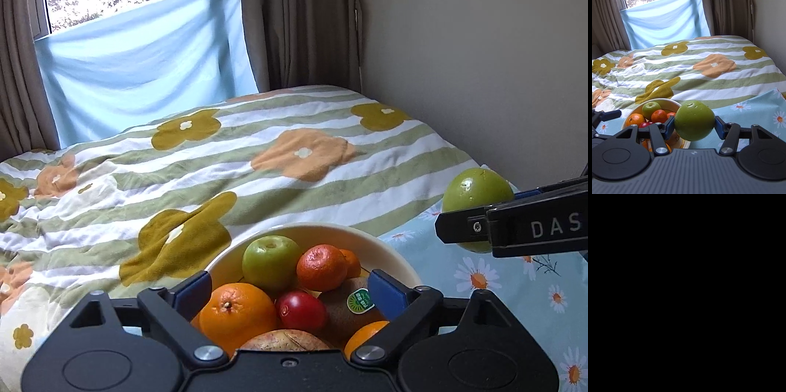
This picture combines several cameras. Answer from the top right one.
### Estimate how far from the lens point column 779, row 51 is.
~64.7 centimetres

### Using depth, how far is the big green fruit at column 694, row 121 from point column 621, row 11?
~169.0 centimetres

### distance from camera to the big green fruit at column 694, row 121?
~11.6 centimetres

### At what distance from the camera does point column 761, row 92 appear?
~47.7 centimetres

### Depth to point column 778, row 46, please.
~64.1 centimetres

